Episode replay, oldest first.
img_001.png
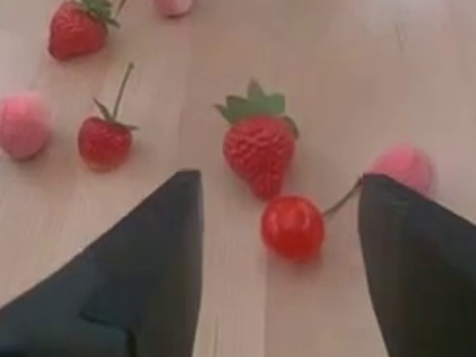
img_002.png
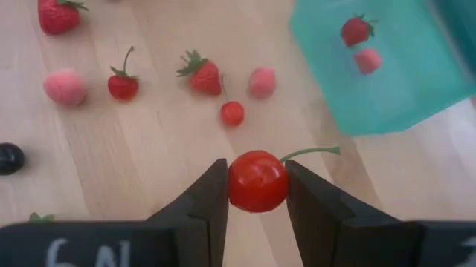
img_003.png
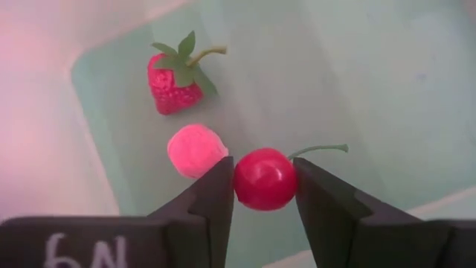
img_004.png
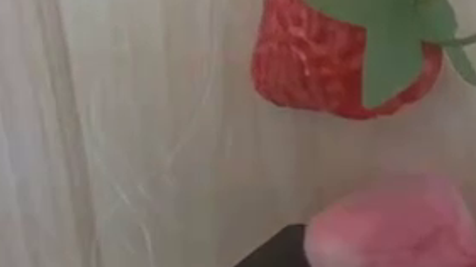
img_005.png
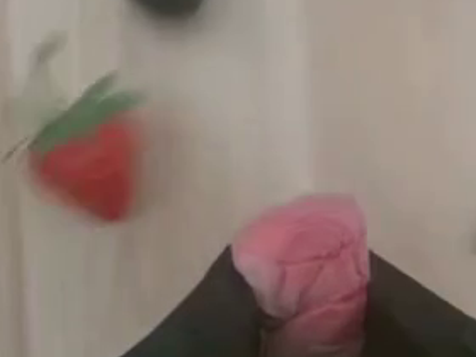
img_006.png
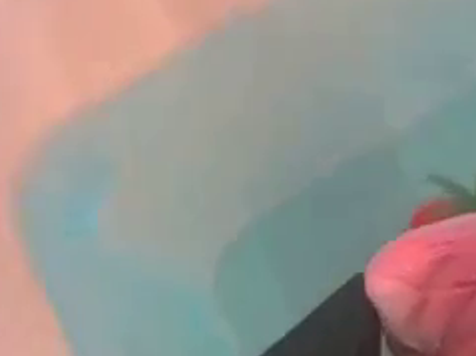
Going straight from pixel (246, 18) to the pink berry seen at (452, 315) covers 0.17 metres.
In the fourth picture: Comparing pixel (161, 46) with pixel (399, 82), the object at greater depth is pixel (161, 46).
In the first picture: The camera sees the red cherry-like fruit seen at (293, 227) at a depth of 0.25 metres.
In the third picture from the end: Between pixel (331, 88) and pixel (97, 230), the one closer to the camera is pixel (331, 88).
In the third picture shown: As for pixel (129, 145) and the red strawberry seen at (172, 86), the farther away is pixel (129, 145).
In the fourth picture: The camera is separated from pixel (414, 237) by 0.09 metres.
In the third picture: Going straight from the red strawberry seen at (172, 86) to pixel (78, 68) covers 0.08 metres.
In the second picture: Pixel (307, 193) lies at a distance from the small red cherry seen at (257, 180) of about 0.02 metres.
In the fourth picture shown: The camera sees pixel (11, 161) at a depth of 0.13 metres.
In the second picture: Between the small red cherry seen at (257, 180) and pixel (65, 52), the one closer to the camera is the small red cherry seen at (257, 180).
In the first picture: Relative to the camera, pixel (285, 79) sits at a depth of 0.33 metres.
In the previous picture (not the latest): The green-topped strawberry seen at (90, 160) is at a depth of 0.15 metres.
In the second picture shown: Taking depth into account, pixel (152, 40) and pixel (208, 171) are 0.23 metres apart.
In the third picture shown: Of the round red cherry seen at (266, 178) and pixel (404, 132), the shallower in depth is the round red cherry seen at (266, 178).
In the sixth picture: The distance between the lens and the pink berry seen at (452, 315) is 0.09 metres.
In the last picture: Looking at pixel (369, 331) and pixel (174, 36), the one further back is pixel (174, 36).
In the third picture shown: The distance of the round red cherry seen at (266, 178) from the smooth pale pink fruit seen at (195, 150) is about 0.04 metres.
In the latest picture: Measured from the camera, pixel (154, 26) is 0.25 metres away.
